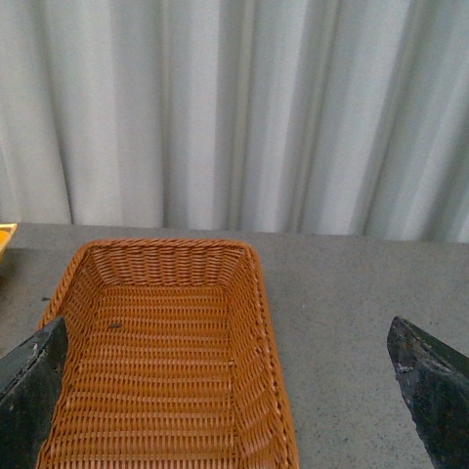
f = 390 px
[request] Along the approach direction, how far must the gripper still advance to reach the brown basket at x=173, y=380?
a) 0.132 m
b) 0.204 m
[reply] b)
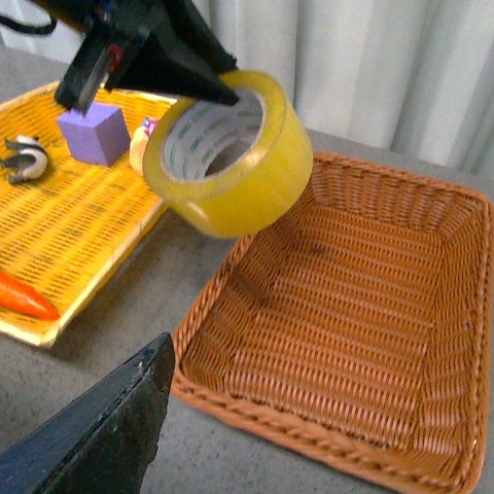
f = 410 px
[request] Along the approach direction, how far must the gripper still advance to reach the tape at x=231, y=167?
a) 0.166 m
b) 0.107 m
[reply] a)
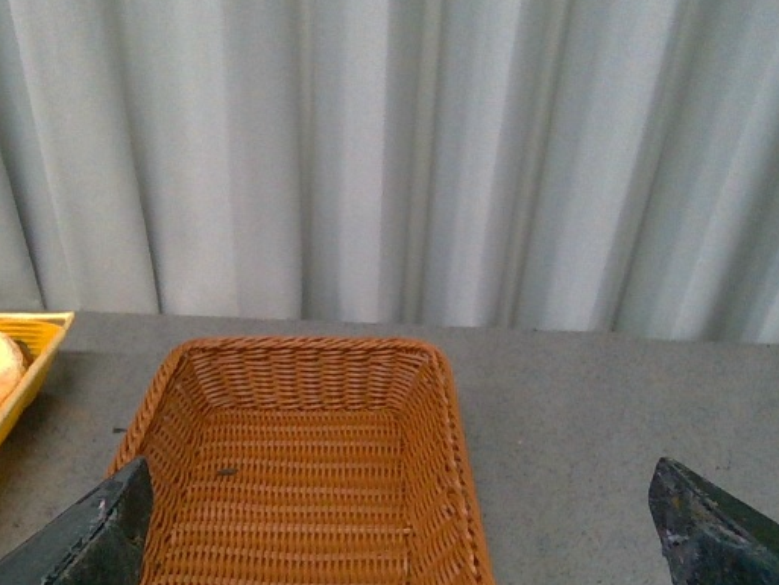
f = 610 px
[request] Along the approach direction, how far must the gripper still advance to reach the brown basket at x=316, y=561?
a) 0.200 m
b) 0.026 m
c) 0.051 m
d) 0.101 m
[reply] a)
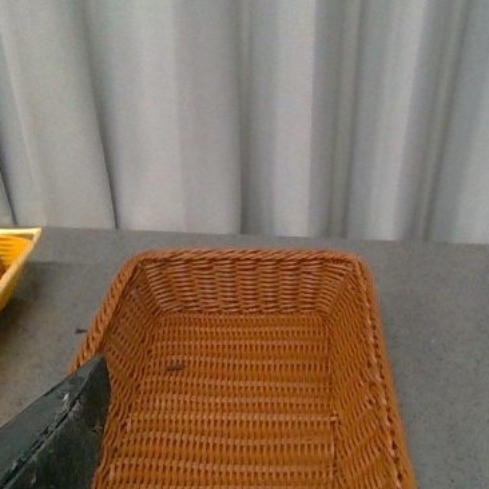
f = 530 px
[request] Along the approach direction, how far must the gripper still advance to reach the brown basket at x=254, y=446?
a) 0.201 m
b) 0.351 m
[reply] a)
